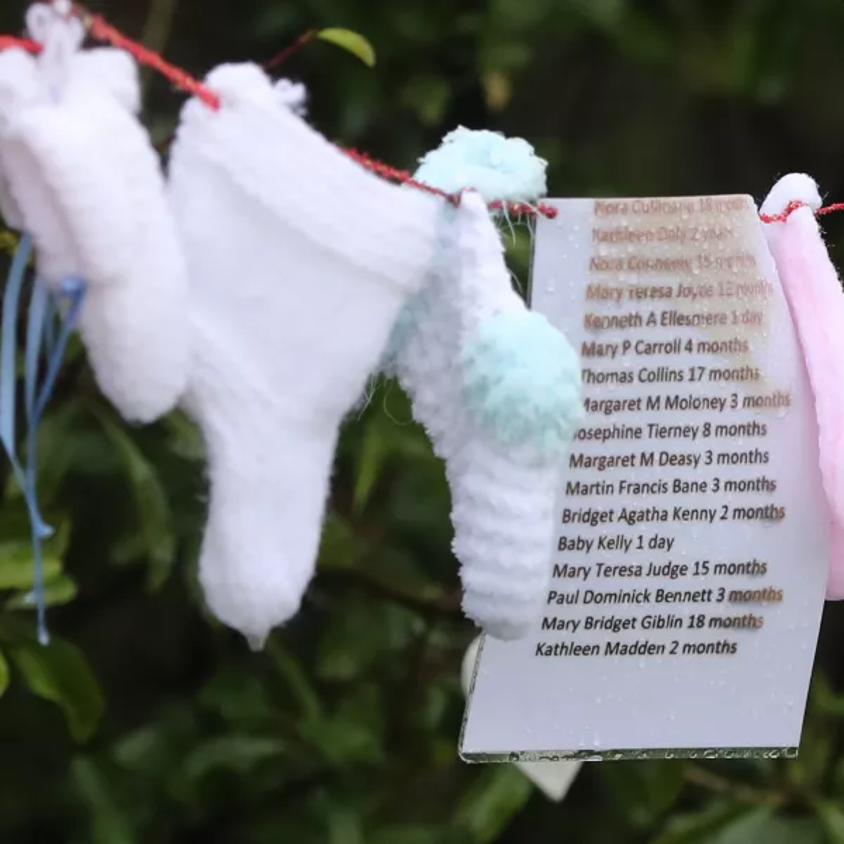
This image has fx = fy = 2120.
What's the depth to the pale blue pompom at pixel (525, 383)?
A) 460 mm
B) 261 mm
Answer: A
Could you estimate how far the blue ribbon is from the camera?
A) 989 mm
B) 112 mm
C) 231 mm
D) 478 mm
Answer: D
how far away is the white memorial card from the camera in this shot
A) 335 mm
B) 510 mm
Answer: B
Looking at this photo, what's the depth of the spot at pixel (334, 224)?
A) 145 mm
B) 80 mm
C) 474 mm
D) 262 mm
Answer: C
